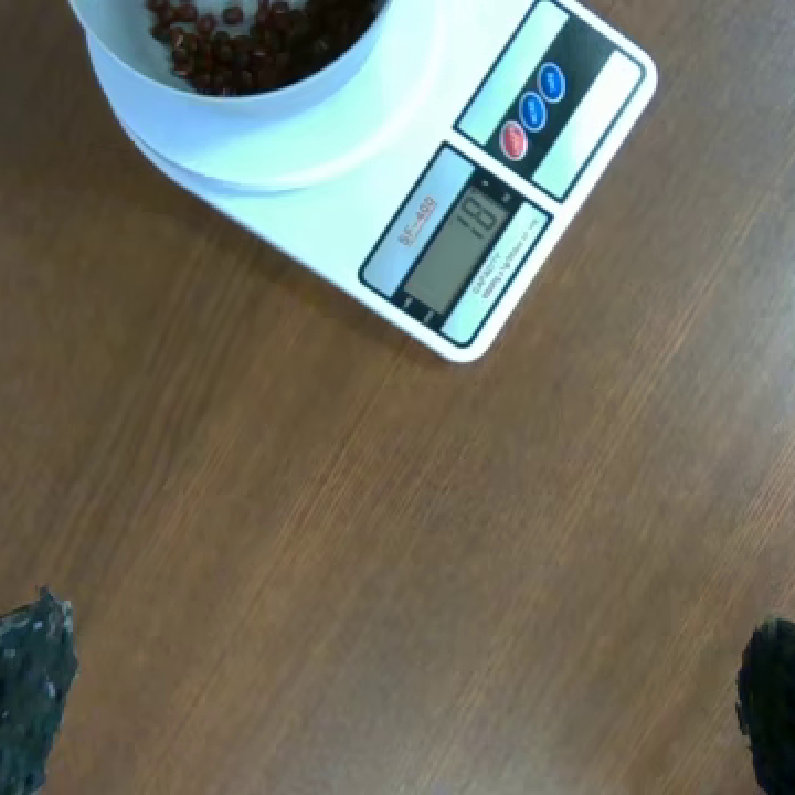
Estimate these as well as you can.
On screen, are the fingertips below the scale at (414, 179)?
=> yes
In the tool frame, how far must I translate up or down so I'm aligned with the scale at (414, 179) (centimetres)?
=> 2.3 up
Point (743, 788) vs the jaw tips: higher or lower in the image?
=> lower
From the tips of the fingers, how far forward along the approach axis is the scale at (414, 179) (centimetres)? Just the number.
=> 23.3
